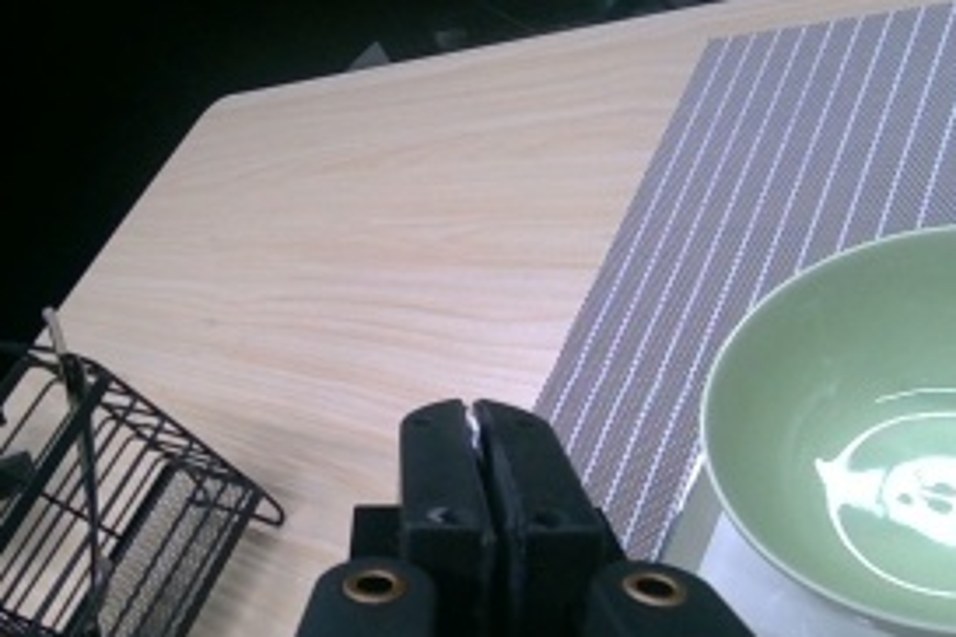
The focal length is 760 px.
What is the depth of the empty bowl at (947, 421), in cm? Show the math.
Physical size ≈ 11.4 cm
Opposite edges: (919, 232), (919, 628)
Size in pixels = 628 − 232 = 396 px
Depth = focal length × physical size ÷ size in pixels = 760 × 11.4 ÷ 396 = 21.9 cm
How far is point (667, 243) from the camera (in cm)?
36.3
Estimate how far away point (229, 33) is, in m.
1.424
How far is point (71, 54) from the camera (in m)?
1.196
